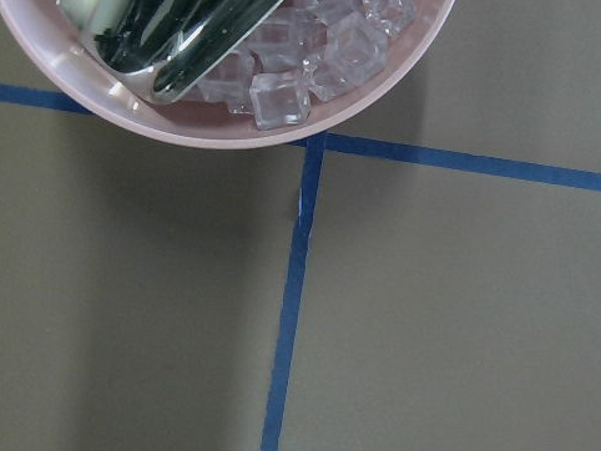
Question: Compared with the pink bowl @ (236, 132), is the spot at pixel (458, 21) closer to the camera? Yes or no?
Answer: No

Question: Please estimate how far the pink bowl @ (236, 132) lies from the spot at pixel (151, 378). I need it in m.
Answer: 0.161

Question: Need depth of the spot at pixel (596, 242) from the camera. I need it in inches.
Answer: 12.8

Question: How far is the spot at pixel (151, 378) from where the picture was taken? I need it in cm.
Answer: 33.9

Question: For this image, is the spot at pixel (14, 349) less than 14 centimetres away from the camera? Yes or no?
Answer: No

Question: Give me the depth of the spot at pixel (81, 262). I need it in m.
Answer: 0.337

